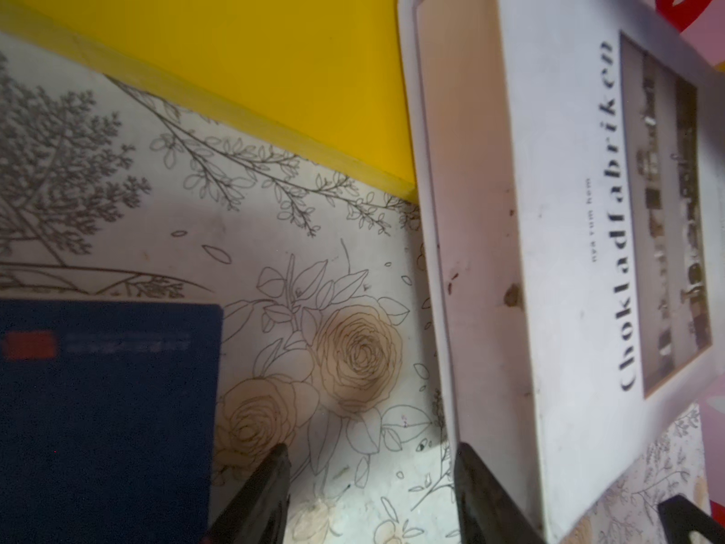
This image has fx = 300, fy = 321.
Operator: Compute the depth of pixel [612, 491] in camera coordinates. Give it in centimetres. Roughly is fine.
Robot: Depth: 19 centimetres.
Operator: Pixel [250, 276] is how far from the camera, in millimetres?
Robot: I'd say 99 millimetres.
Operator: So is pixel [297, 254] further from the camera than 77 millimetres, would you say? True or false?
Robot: true
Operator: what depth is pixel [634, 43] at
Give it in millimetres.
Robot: It's 132 millimetres away.
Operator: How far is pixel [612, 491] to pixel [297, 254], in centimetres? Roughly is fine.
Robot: About 26 centimetres, straight-line.
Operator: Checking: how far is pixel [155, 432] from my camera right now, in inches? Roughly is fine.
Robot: That's 3 inches.
